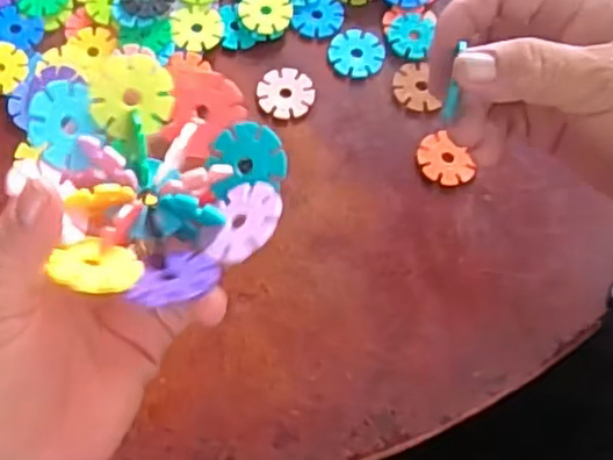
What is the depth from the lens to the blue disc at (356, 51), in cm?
43.9
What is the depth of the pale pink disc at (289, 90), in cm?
43.1
